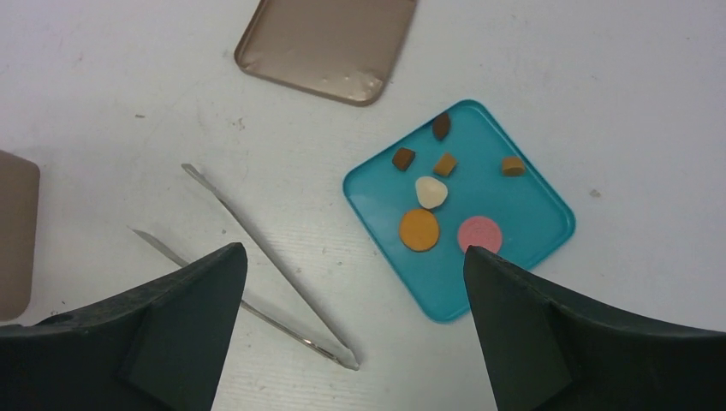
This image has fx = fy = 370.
**Question:** Should the camera swing left or right to carry the pink cookie away from the centre of the view?
[A] right [B] left
**Answer:** [B] left

**Question:** If someone wants the gripper to back off from the pink cookie, which way, left or right, should they move it in the camera's view?
[A] left [B] right
**Answer:** [A] left

**Question:** Suppose the teal plate near (518,200) moved straight down the image without any sideways drift. Would it end up in the right half of the frame?
[A] yes [B] no
**Answer:** [A] yes

